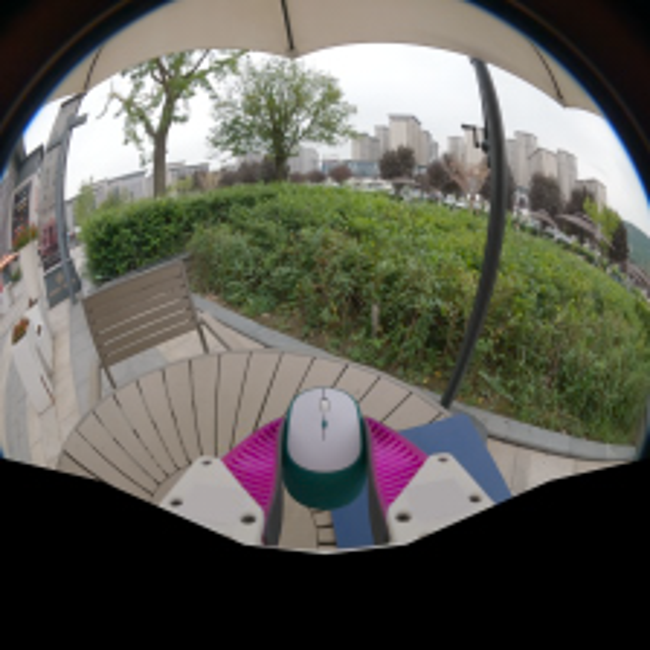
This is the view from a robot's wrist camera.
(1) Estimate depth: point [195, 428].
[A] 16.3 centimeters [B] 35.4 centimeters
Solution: B
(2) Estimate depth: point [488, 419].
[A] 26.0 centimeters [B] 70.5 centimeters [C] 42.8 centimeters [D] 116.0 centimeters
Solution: D
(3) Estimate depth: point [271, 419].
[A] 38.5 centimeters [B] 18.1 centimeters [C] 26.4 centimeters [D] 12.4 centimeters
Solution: A
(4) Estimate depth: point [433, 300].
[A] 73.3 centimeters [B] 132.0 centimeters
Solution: B
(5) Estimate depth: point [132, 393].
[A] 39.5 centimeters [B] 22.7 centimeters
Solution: A
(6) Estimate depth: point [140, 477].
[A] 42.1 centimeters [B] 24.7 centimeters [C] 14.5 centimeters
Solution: B
